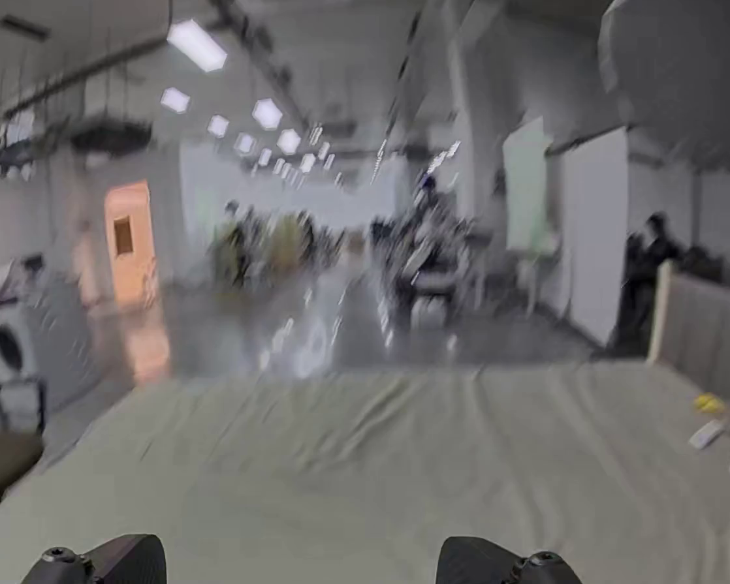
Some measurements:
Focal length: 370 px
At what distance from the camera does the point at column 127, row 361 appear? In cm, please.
300.6
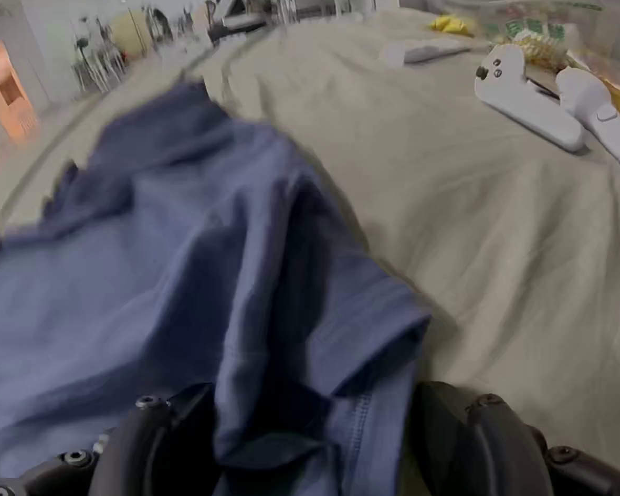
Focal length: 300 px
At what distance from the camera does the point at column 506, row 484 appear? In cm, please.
4.3
